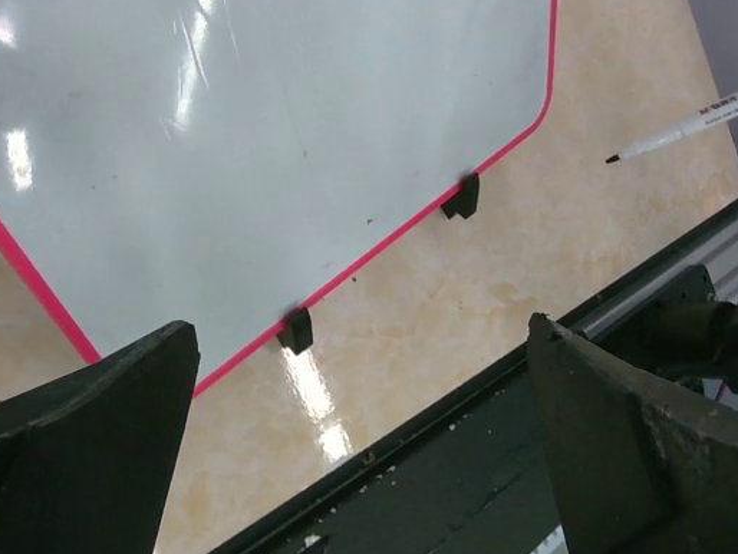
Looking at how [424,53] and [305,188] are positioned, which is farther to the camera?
[424,53]

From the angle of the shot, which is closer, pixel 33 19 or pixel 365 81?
pixel 33 19

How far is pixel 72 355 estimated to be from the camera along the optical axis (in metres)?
0.276

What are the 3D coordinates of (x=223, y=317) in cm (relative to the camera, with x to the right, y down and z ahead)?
(-7.1, 2.0, 27.3)

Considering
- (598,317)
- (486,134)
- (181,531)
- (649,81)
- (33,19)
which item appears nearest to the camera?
(33,19)

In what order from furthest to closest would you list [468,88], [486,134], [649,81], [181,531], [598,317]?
1. [649,81]
2. [598,317]
3. [486,134]
4. [468,88]
5. [181,531]

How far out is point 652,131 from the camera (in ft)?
1.760

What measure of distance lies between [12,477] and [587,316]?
1.505 feet

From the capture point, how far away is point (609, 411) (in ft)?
0.328

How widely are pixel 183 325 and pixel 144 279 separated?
10.9 centimetres

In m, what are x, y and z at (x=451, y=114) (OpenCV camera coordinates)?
(0.049, -0.098, 0.336)

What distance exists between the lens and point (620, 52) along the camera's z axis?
521 mm

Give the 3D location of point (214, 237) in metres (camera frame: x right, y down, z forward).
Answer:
(-0.070, -0.018, 0.250)

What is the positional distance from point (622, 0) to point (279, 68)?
1.446 feet

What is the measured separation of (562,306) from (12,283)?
37.9 centimetres

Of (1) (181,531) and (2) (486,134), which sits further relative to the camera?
(2) (486,134)

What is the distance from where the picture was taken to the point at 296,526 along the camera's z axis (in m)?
0.329

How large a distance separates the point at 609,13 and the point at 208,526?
536 millimetres

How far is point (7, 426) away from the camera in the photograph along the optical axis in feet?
0.248

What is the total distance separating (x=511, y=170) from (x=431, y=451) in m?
0.220

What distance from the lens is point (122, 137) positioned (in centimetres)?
20.2

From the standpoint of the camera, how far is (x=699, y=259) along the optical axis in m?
0.553

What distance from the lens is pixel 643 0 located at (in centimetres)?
54.7
